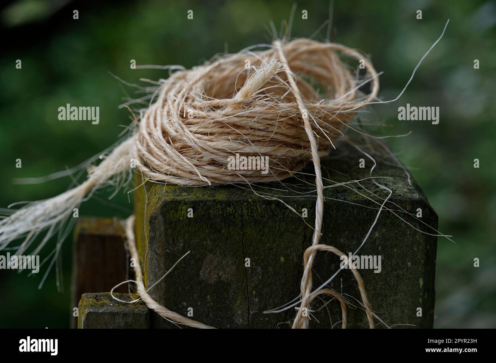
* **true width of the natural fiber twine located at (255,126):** 3 in
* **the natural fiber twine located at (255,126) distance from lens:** 11 in
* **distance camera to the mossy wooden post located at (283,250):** 10 in
